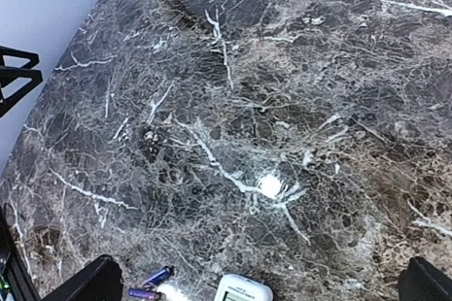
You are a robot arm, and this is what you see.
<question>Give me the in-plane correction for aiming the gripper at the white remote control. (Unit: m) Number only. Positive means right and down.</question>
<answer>[-0.016, 0.163]</answer>
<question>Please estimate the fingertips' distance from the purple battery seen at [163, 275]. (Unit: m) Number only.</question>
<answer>0.267</answer>
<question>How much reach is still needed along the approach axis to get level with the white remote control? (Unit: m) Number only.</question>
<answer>0.094</answer>
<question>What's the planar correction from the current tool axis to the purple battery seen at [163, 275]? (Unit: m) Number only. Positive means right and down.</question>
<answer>[-0.103, 0.200]</answer>
